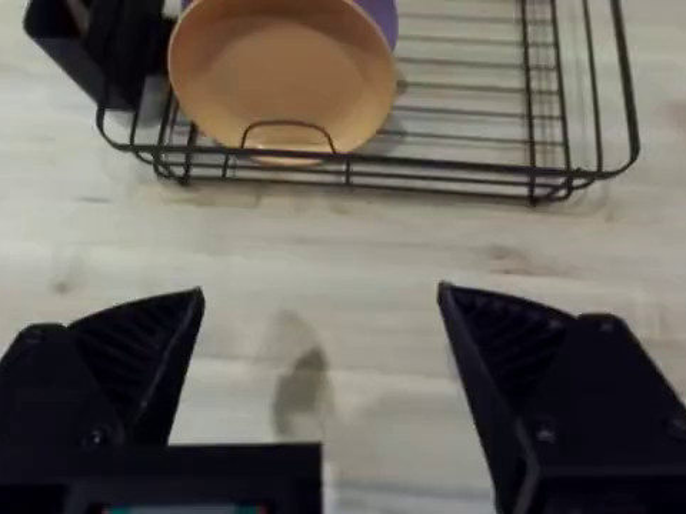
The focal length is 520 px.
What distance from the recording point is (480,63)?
50.7 centimetres

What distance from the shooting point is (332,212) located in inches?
18.05

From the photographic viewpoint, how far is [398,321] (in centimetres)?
43.0

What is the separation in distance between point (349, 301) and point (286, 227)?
85mm

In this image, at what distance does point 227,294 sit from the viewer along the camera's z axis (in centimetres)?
43.5

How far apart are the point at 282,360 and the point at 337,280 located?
80 mm

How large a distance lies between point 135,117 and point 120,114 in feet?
0.209

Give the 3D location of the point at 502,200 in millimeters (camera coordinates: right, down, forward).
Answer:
(138, -49, 463)

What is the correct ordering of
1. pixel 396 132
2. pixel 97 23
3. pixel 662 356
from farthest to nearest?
pixel 396 132
pixel 662 356
pixel 97 23

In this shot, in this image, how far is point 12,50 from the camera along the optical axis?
51.1 cm

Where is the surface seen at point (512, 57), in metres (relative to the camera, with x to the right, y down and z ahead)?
(0.162, -0.192, 0.509)

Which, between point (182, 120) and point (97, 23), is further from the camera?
point (182, 120)

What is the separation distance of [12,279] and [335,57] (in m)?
0.331

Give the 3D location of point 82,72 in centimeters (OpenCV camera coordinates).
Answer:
(-20.4, -14.5, 39.6)

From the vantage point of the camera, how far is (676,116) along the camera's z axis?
0.493 meters

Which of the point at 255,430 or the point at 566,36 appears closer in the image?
the point at 255,430

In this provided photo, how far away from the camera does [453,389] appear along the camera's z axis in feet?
1.360

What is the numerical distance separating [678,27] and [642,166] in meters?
0.165

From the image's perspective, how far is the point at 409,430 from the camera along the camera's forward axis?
1.329ft

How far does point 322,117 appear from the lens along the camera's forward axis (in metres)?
0.437

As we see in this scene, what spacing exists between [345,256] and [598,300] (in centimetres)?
20.8

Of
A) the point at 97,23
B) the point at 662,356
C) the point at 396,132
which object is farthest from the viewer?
the point at 396,132
